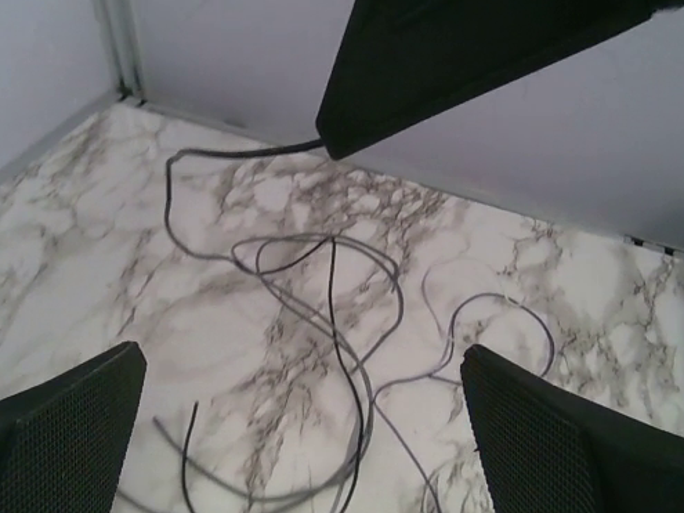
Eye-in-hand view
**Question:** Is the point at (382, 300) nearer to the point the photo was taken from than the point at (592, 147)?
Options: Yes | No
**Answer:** Yes

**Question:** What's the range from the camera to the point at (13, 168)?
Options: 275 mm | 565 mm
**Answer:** 565 mm

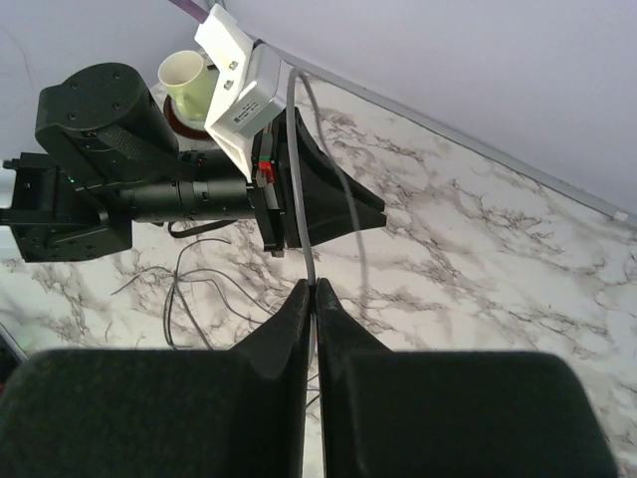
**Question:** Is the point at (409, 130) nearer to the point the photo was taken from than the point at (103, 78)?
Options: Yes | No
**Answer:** No

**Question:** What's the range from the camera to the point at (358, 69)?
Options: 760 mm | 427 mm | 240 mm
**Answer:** 760 mm

